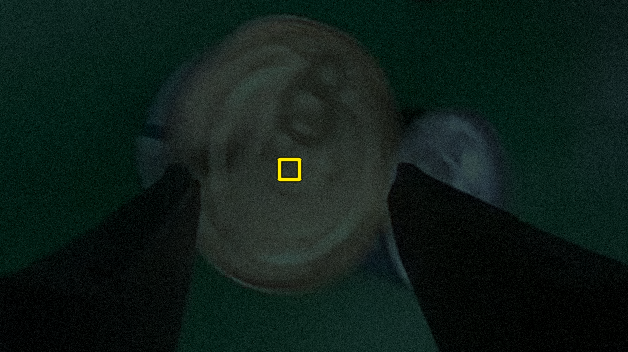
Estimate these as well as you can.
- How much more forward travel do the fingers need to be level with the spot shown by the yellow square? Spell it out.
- Twenty-four millimetres.
